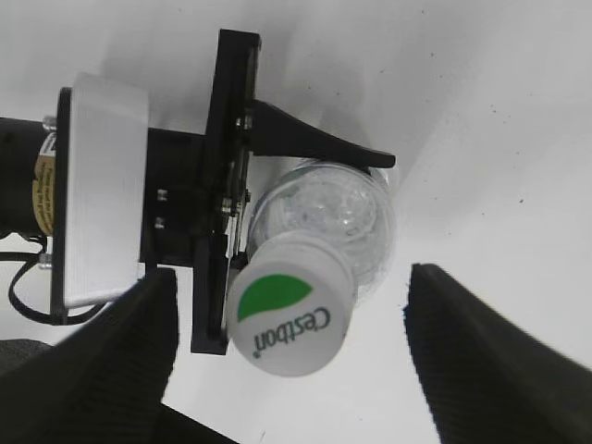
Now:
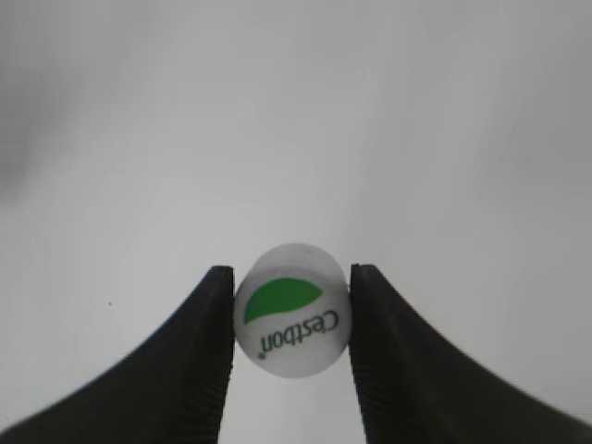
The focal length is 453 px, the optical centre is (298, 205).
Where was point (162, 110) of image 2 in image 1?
out of view
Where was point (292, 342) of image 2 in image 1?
moved
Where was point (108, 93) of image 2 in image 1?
[572, 154]
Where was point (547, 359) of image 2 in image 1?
out of view
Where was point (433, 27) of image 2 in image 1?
out of view
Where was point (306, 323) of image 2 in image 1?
moved
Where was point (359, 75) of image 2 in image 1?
out of view
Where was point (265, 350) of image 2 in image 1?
moved
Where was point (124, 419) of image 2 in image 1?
on the gripper
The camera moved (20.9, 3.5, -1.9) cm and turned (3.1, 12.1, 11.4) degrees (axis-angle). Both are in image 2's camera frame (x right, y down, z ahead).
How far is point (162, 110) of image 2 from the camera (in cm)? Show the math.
In image 1: out of view, so can't triangulate
Depth ≈ 29.8 cm
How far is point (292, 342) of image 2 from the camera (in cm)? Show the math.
In image 1: it moved, so can't triangulate
Depth ≈ 10.3 cm
